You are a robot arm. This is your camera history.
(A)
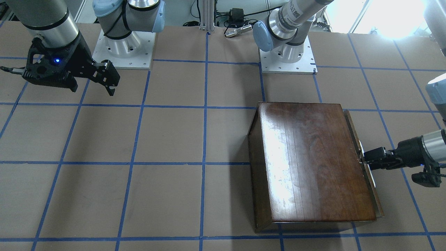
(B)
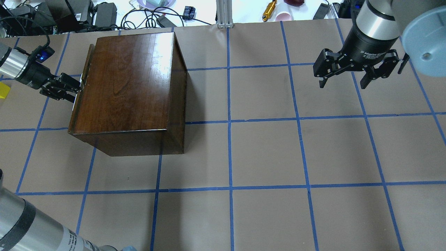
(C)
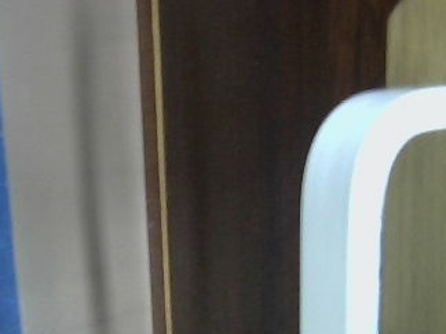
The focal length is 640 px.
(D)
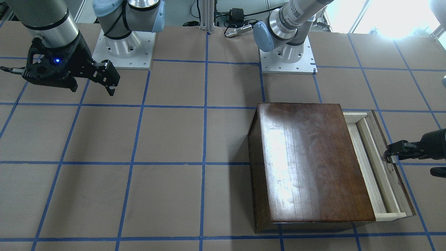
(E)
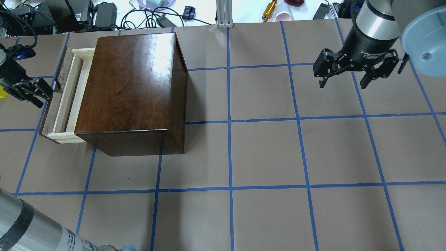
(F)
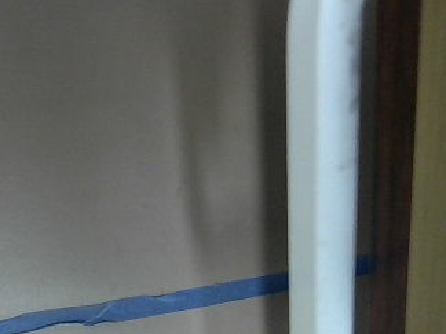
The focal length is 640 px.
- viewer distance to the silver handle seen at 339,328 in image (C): 0.117 m.
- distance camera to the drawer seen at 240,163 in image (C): 0.218 m.
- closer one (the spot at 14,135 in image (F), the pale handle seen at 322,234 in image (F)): The pale handle seen at 322,234 in image (F).
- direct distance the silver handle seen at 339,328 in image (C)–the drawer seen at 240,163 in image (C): 0.106 m.
